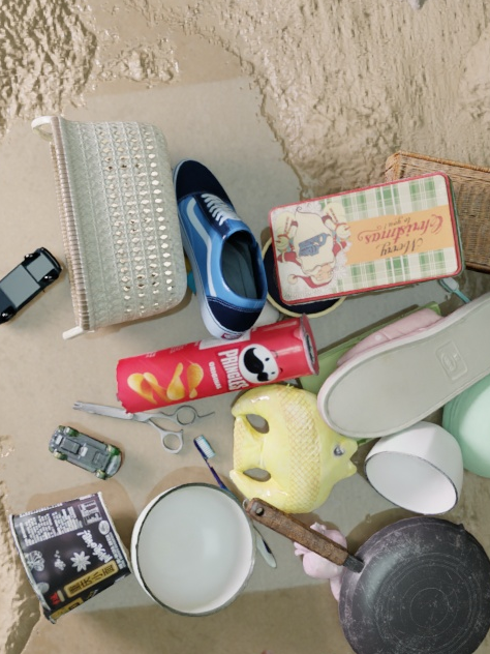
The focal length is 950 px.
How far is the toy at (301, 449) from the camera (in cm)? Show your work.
Edges: (232, 449), (357, 449)
True span ≈ 14.9 cm
Span in the image = 357 - 232 = 125 px
Distance from the camera = focal length * true span / span in the image = 950 * 14.9 / 125 = 113.2 cm
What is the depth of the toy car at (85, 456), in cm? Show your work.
Edges: (51, 436), (120, 468)
True span ≈ 9.2 cm
Span in the image = sqrt((120 - 51)^2 + (468 - 436)^2) = 76 px
Distance from the camera = focal length * true span / span in the image = 950 * 9.2 / 76 = 115.0 cm
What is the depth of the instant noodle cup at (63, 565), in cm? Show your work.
Edges: (10, 515), (54, 621)
True span ≈ 13.5 cm
Span in the image = sqrt((54 - 10)^2 + (621 - 515)^2) = 115 px
Distance from the camera = focal length * true span / span in the image = 950 * 13.5 / 115 = 111.5 cm
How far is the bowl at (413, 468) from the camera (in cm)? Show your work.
Edges: (363, 468), (463, 468)
True span ≈ 11.7 cm
Span in the image = 463 - 363 = 100 px
Distance from the camera = focal length * true span / span in the image = 950 * 11.7 / 100 = 111.2 cm
